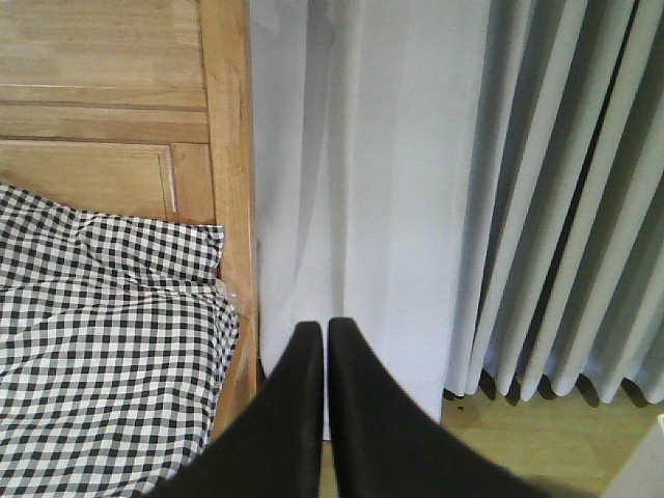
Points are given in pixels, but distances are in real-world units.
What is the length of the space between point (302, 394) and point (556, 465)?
139.7 centimetres

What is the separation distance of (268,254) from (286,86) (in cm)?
32.5

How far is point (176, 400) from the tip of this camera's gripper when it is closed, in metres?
0.59

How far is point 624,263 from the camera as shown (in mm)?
1192

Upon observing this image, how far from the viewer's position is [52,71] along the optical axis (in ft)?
2.58

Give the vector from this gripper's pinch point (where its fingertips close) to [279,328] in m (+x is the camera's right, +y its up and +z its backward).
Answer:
(-0.083, -0.176, -0.937)

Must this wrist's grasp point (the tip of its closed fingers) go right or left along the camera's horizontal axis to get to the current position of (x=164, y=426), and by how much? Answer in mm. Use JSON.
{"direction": "left", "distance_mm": 185}

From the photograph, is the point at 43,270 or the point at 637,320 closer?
the point at 43,270

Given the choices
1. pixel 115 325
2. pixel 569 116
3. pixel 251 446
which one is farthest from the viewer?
pixel 569 116

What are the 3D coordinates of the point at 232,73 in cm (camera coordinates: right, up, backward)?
(-13.1, 23.4, -77.6)

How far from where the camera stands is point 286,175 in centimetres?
98.6

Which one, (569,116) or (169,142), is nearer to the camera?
(169,142)

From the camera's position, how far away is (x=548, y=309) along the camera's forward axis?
1.25 m

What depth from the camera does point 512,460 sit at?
125.2cm

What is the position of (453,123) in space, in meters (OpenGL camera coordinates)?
(0.237, 0.185, -0.915)

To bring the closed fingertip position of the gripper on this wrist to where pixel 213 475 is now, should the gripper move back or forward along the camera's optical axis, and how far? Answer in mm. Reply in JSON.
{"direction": "back", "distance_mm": 59}

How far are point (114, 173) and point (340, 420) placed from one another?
853 millimetres

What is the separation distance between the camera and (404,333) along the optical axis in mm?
1127

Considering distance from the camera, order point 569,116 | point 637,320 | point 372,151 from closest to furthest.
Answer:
point 372,151 < point 569,116 < point 637,320

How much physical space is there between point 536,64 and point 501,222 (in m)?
0.33

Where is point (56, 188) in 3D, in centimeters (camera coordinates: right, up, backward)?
(-44.2, 6.7, -87.0)

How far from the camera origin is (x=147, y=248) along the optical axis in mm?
857

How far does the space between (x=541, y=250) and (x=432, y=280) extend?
0.947ft

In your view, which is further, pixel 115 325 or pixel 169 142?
pixel 169 142

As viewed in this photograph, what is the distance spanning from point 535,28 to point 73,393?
95.6cm

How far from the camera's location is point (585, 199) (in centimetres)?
109.1

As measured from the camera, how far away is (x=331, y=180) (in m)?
0.95
